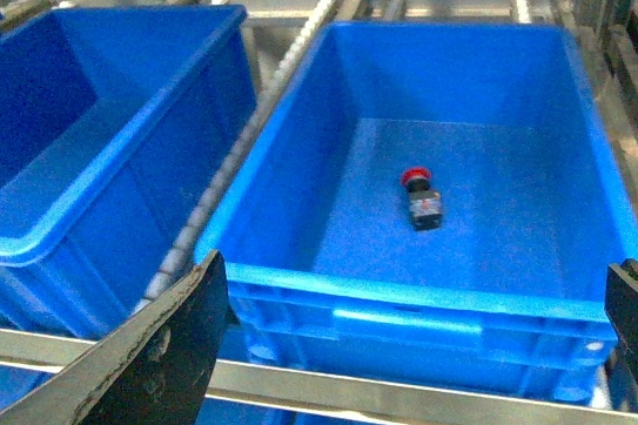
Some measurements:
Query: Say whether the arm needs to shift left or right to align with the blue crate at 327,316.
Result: The answer is left.
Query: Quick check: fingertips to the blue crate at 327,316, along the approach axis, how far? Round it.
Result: Roughly 8 in ahead of the tips.
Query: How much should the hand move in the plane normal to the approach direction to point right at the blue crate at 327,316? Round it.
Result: Shift 2 in left and 9 in down.
